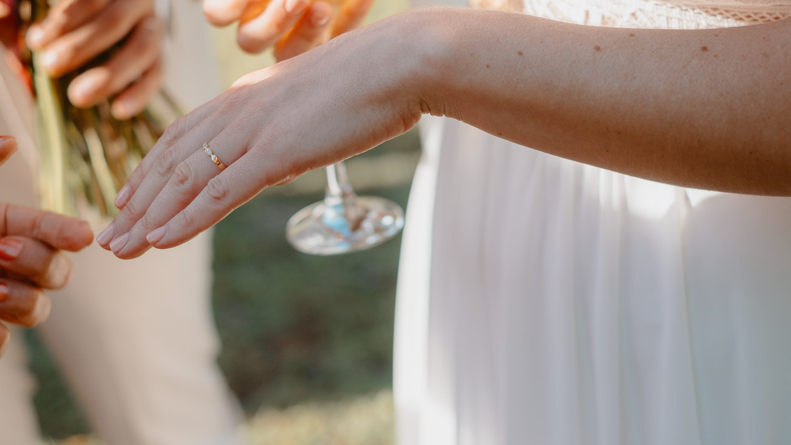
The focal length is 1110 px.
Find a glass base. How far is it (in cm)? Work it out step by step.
Location: (344, 225)
Edges: (286, 234), (402, 216)
Size in pixels = √((402 − 286)² + (234 − 216)²) = 117 px
True size ≈ 6.8 cm
Depth = focal length × true size / size in pixels = 1110 × 6.8 / 117 = 64.5 cm
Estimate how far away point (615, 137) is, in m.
0.417
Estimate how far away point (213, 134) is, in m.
0.443
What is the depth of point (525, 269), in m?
0.546
